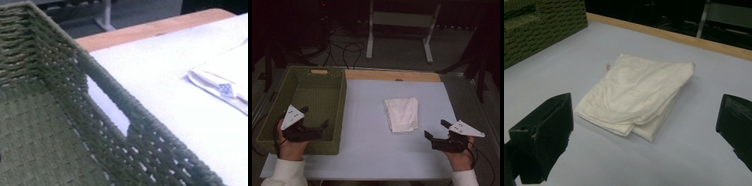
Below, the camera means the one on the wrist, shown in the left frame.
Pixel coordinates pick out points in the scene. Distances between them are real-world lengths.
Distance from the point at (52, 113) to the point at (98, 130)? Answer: It comes to 10.3 centimetres.
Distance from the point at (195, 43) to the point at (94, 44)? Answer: It comes to 19.7 centimetres.
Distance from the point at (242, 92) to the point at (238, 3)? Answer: It comes to 115.0 centimetres.
